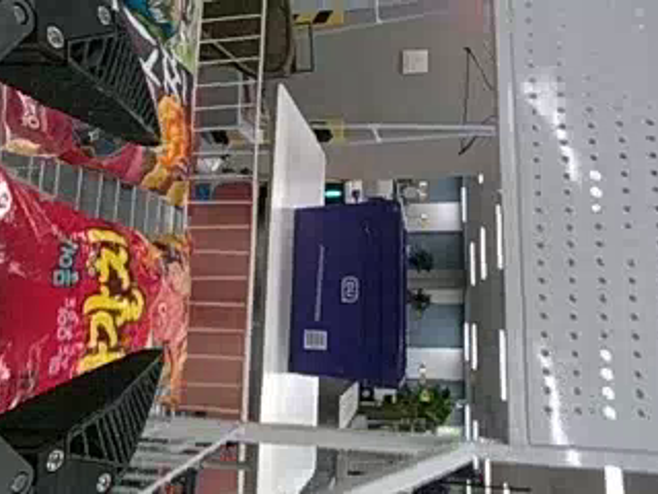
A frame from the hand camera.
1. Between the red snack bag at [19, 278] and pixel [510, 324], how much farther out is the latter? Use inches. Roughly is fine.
6
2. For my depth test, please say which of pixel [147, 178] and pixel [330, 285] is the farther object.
pixel [330, 285]
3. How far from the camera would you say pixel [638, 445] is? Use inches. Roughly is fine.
15
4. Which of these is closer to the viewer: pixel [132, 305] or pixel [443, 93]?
pixel [132, 305]
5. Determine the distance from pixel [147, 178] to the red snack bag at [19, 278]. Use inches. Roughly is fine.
7
